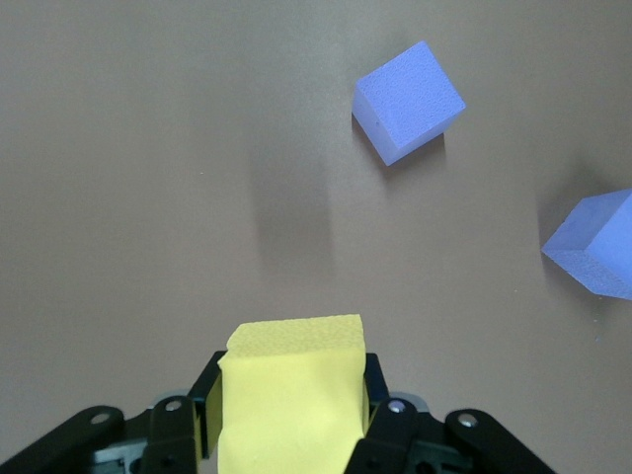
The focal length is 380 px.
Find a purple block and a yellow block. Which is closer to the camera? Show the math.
Purple block: pixel (591, 246), depth ≈ 27.6 cm
Yellow block: pixel (292, 372), depth ≈ 13.9 cm
Depths: 13.9 < 27.6
Closer: yellow block
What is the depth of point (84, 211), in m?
0.352
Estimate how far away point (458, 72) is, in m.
0.341
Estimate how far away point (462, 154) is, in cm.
34.0
